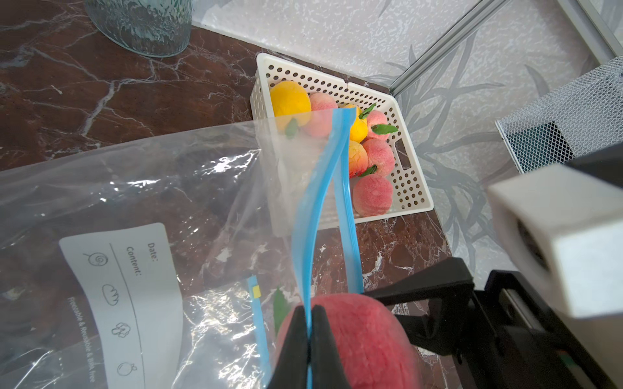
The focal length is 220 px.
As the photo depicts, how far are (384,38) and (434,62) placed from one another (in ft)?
0.647

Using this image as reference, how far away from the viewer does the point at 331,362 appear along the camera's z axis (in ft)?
0.213

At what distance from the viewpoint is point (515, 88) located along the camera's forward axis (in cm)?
52.3

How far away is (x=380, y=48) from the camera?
23.36 inches

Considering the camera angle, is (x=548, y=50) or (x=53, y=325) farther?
(x=548, y=50)

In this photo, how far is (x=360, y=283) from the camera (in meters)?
0.147

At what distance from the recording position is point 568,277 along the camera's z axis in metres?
0.068

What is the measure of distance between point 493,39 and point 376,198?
0.528 metres

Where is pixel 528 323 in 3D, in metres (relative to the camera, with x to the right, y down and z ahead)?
(0.107, 0.060, 0.107)

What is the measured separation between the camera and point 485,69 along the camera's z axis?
22.28 inches

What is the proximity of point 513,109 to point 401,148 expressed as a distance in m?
0.299

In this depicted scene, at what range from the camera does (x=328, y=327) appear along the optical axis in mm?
80

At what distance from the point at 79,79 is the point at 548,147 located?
2.517 feet

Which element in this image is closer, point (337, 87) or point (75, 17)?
point (75, 17)

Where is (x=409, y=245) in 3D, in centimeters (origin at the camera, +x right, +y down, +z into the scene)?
(22.3, 11.1, 49.5)

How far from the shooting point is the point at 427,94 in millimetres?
686

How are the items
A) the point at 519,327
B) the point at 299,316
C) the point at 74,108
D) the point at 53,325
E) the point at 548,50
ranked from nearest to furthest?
1. the point at 299,316
2. the point at 519,327
3. the point at 53,325
4. the point at 74,108
5. the point at 548,50
